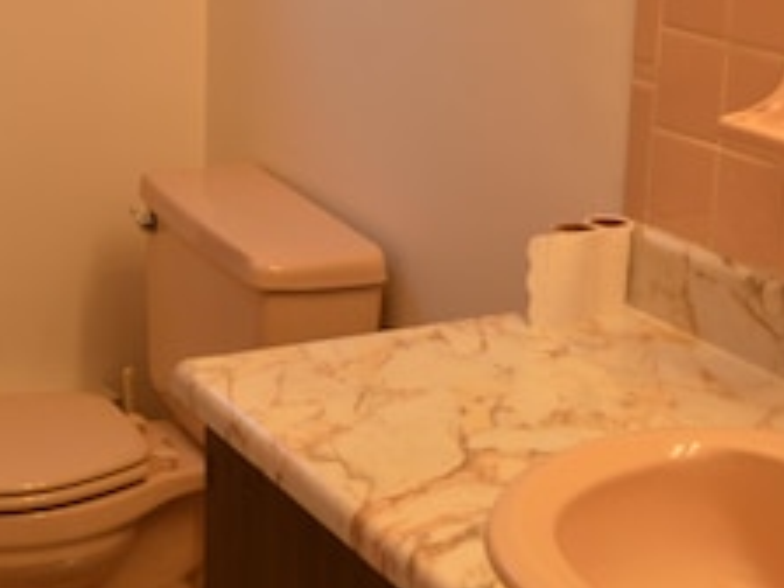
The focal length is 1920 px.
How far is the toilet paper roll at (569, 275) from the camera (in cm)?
204.9
